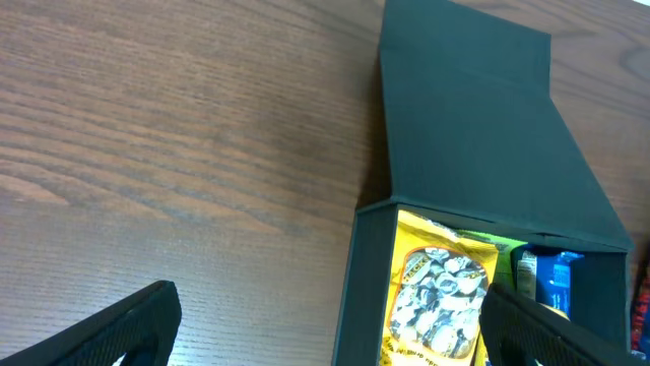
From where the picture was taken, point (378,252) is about 22.7 cm away.
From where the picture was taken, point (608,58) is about 39.0 cm away.
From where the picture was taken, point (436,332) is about 23.2 cm away.
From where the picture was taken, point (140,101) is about 26.8 cm away.
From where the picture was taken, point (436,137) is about 25.8 cm away.
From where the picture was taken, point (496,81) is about 34.4 cm away.
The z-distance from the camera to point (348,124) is 30.4 cm.
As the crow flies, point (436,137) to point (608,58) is 30.6 cm.
